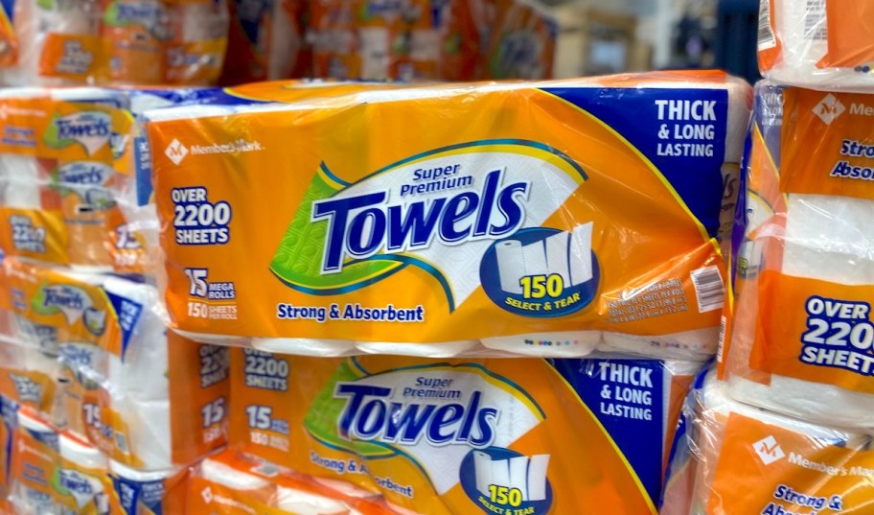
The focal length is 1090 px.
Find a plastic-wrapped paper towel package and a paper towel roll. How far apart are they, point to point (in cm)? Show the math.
Plastic-wrapped paper towel package: pixel (453, 216), depth ~ 130.4 cm
Paper towel roll: pixel (547, 343), depth ~ 129.2 cm
Difference in the image plane ~ 18.8 cm
Depth difference = 130.4 - 129.2 = 1.2 cm
Distance = sqrt(difference in the image plane**2 + depth difference**2) = sqrt(18.8**2 + 1.2**2) = 18.8 cm
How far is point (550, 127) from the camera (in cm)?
126.0
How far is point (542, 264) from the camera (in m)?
1.270
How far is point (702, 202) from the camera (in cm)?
124.1
